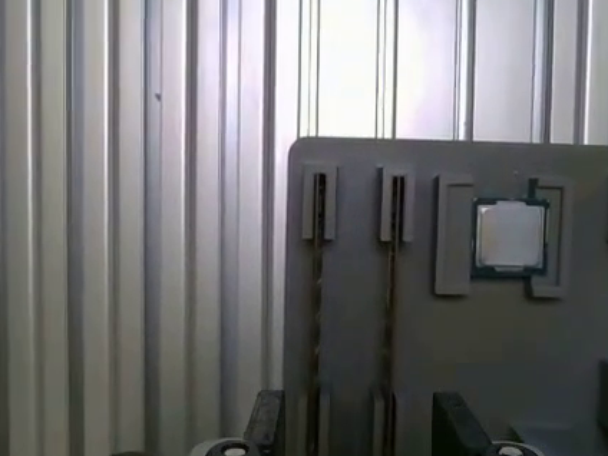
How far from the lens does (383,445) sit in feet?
0.881

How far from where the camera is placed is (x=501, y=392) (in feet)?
0.918

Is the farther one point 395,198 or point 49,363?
point 49,363

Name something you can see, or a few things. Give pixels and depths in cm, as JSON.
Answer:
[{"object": "grey holder", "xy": [491, 369], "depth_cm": 27.9}, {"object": "processor chip", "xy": [509, 235], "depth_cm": 26.5}]

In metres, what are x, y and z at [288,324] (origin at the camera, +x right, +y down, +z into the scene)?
(-0.007, 0.048, 0.283)

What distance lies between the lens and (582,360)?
0.278 metres

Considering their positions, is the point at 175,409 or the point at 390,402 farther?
the point at 175,409

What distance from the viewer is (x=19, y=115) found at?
29.1 centimetres

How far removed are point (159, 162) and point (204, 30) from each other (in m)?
0.070

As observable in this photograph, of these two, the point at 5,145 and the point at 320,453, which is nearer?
the point at 320,453

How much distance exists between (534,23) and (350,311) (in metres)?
0.171

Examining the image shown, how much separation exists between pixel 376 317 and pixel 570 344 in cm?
9.8

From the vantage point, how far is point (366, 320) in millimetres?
280

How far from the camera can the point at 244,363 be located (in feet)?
0.957

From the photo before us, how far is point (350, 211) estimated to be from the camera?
0.277 meters

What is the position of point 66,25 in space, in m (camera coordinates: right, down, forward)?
(-0.120, -0.102, 0.288)

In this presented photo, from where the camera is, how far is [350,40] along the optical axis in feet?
0.928

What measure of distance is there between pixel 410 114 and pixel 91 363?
0.208 meters
